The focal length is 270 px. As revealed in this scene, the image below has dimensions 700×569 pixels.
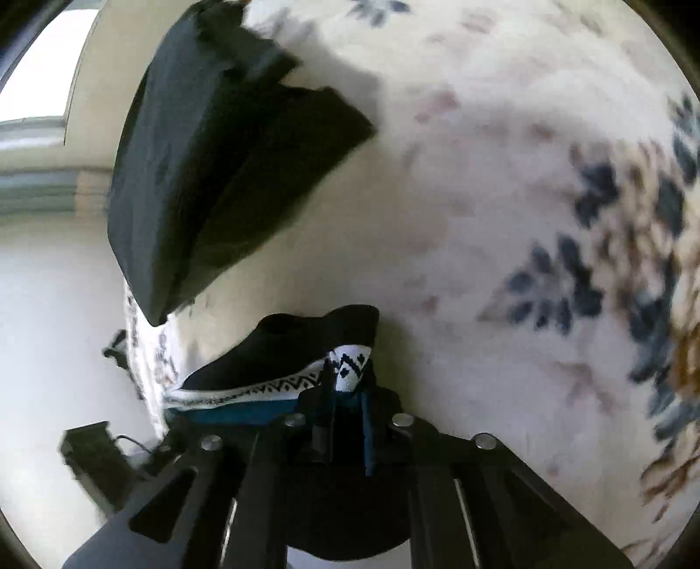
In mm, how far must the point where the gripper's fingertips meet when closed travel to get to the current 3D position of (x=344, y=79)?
180

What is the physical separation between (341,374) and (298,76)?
0.694ft

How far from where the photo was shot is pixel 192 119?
0.287 feet

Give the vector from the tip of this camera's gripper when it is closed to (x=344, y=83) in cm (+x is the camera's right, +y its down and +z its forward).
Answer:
(-0.7, -17.6, 0.6)

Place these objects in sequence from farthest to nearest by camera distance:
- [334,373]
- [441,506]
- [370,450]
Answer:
[334,373], [370,450], [441,506]

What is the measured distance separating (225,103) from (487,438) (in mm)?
164

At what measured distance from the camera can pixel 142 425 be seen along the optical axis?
121.4 centimetres

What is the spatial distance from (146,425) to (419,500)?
199.8 cm

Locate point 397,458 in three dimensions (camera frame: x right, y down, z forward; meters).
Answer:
(0.014, 0.049, 0.069)

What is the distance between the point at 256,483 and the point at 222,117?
0.134 metres

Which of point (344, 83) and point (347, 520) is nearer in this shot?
point (347, 520)

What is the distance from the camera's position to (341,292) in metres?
0.152

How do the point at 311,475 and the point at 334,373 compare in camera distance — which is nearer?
the point at 311,475

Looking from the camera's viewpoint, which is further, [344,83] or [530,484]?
[344,83]

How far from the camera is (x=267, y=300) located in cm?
18.8

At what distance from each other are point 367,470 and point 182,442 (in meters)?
0.059

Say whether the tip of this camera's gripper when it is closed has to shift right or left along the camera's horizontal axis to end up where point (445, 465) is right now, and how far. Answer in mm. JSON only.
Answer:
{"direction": "right", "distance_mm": 25}

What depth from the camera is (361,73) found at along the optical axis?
0.128 m

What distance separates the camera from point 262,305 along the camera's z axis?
19.3 centimetres

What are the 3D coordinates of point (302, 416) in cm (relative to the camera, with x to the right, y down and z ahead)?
(-1.7, 4.2, 8.5)

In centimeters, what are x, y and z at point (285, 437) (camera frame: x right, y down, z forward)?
(-2.1, 4.5, 7.4)

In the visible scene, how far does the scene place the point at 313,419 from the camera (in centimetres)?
8.4

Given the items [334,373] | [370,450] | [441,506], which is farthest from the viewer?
[334,373]

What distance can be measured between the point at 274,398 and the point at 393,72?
0.674ft

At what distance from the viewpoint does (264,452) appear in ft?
0.215

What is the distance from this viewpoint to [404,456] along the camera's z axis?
7.0 centimetres
